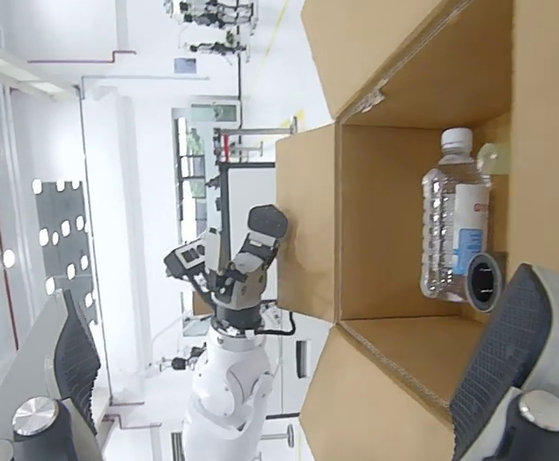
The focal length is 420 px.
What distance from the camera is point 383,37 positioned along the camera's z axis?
1.033 feet

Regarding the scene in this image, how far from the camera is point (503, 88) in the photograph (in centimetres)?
36.0

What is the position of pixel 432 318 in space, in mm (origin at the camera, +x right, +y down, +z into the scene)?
(172, 107, 485)

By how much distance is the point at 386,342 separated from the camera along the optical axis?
1.314 ft

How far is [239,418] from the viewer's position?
0.555m

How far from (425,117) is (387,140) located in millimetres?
52

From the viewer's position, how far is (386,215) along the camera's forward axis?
48.2 centimetres

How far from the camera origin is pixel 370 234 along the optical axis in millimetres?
481

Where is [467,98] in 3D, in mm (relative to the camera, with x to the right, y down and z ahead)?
(167, -114, 384)

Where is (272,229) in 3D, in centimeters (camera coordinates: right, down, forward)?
(-1.2, 0.7, 56.7)

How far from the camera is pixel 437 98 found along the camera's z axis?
38.8 centimetres

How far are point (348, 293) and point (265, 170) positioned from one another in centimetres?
63.5

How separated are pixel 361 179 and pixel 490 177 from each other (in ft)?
0.436

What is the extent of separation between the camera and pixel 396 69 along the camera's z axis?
12.87 inches

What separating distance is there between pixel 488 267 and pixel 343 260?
16.0cm

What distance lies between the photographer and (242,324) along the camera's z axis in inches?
21.36
